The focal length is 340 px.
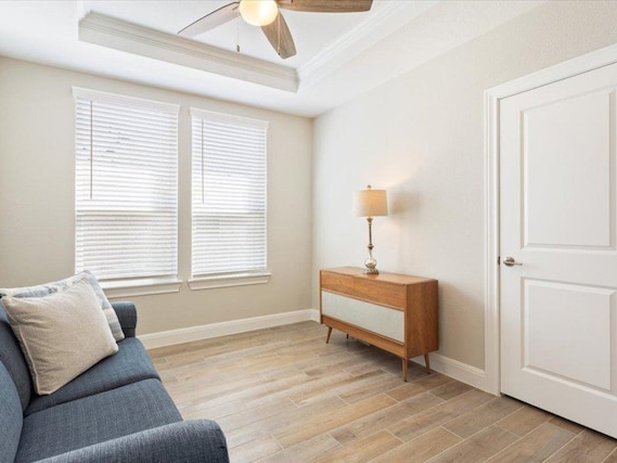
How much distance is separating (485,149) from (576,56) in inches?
27.5

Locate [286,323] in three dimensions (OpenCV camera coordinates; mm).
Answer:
(-274, 1148, 4220)

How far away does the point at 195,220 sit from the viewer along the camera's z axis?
3649mm

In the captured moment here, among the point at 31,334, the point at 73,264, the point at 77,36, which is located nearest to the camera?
the point at 31,334

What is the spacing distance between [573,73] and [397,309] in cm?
191

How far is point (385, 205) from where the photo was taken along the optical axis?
3.14 meters

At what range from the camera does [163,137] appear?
136 inches

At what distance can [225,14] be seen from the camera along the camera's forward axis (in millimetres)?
1999

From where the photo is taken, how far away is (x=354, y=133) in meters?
3.79

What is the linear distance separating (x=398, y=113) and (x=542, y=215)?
1563mm

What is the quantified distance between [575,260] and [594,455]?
1046mm

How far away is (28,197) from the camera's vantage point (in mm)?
2846

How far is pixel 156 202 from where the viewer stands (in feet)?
11.2

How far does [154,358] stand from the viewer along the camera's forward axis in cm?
311

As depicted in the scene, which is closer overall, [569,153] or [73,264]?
[569,153]

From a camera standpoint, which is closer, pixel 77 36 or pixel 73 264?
pixel 77 36

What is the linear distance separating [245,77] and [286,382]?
277 cm

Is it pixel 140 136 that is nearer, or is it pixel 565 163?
pixel 565 163

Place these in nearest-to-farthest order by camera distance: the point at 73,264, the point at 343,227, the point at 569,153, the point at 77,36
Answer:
1. the point at 569,153
2. the point at 77,36
3. the point at 73,264
4. the point at 343,227

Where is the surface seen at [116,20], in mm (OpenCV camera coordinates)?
(-1506, -1656, 2619)

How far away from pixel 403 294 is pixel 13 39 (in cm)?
355

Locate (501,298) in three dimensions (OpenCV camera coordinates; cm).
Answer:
(137, 48, 245)

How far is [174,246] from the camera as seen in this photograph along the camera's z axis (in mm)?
3534
